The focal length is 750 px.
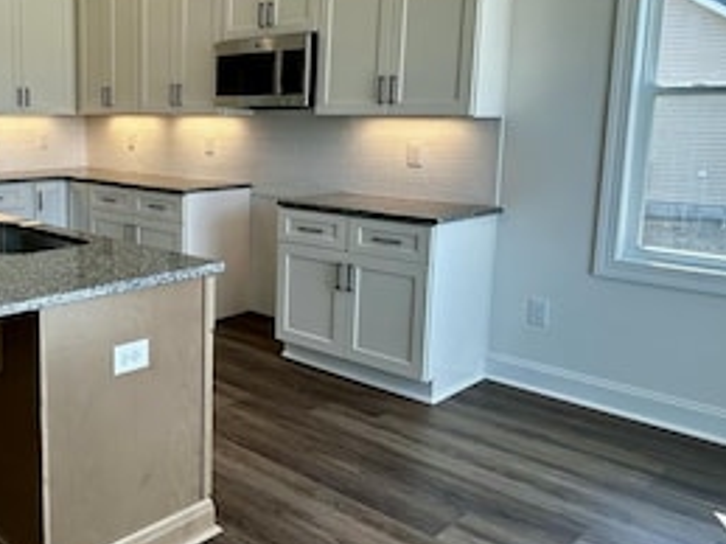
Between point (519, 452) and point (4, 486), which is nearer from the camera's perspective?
point (4, 486)

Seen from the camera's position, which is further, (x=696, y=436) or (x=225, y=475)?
(x=696, y=436)

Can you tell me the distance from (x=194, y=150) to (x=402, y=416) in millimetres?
2561

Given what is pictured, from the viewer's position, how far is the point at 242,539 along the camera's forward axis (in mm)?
2467

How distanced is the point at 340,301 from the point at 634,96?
1589 mm

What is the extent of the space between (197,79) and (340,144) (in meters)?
1.01

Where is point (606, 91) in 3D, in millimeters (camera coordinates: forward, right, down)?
(3728, 1020, -827)

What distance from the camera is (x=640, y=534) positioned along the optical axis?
286cm

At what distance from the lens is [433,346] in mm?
3729

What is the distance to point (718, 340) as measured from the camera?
3658mm

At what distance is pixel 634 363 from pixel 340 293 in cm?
132

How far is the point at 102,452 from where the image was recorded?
2053mm

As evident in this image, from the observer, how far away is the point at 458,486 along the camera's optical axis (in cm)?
303

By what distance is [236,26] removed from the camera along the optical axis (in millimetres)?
4360

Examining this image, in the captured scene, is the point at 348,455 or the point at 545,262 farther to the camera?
the point at 545,262

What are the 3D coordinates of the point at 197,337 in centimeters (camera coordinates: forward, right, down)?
(229, -52, 20)

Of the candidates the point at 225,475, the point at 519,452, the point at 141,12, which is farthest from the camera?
the point at 141,12

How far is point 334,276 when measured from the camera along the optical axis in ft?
12.9

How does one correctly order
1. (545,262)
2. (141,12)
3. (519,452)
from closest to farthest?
(519,452), (545,262), (141,12)

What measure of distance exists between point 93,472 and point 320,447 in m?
1.31

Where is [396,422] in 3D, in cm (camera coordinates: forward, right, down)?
(355, 10, 66)

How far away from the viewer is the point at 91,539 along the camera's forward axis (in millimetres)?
2076

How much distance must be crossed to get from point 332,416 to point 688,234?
1.74 m
